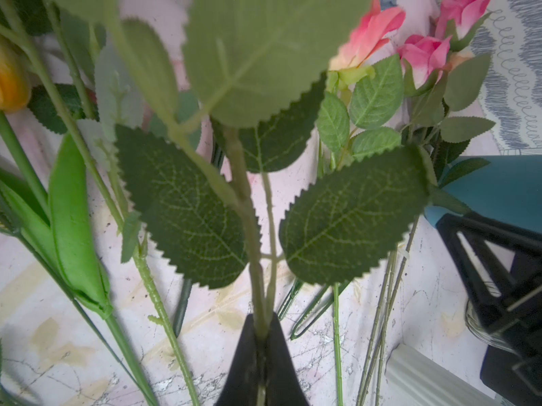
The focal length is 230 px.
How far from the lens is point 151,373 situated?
0.548 feet

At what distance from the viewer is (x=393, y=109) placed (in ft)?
0.624

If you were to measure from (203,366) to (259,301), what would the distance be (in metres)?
0.150

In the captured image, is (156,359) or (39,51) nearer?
(39,51)

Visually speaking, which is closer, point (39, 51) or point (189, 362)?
point (39, 51)

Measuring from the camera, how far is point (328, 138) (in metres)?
0.192

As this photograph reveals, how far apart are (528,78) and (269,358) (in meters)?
0.541

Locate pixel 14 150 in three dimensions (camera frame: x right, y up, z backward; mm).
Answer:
(-126, 24, -106)

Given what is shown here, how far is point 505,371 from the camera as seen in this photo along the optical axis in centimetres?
47.8

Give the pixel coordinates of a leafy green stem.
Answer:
[251,225]

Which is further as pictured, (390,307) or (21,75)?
(390,307)

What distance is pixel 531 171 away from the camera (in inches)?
9.60

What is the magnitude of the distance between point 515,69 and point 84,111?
21.77 inches

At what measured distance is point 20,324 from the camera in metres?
0.127

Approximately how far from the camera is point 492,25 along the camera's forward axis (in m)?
0.328

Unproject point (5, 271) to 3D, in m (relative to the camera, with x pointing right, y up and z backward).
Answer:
(-0.148, -0.036, -0.121)

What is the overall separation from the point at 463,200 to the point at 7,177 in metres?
0.406

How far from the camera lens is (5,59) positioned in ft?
0.314
